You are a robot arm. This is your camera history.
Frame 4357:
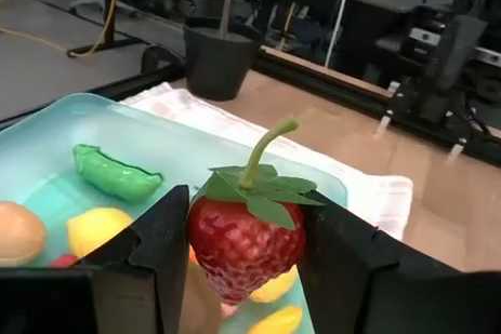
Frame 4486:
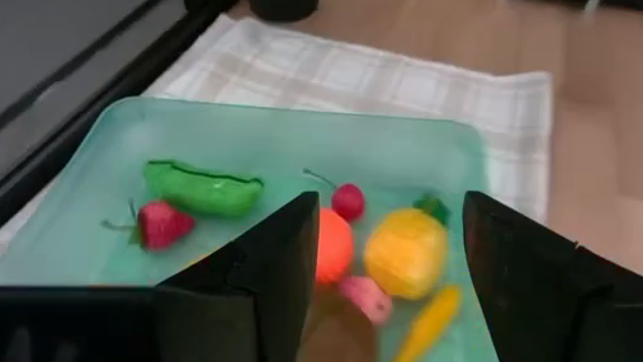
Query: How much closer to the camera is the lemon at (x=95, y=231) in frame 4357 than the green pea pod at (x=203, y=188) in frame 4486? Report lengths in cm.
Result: 5.1
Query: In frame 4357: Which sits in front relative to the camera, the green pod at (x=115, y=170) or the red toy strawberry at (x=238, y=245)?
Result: red toy strawberry
